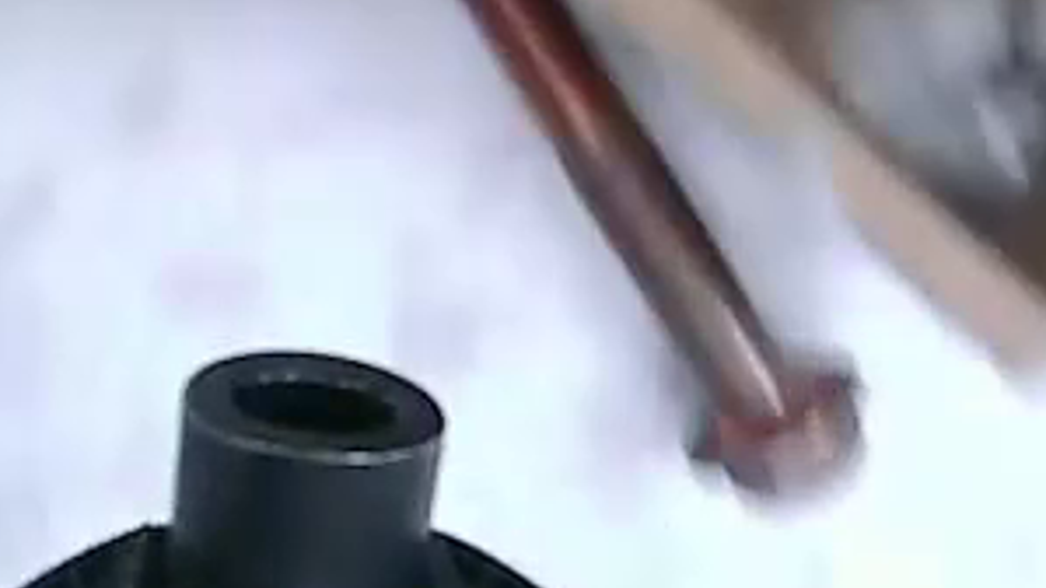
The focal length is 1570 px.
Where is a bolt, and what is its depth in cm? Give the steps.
Location: (785, 435)
Edge pixels: (480, 27), (825, 486)
Apparent size = sqrt((825 - 480)**2 + (486 - 27)**2) = 574 px
True size ~ 6.3 cm
Distance = focal length * true size / apparent size = 1570 * 6.3 / 574 = 17.2 cm
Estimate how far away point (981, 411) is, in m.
0.177
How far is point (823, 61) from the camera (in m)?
0.162
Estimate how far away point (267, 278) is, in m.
0.173
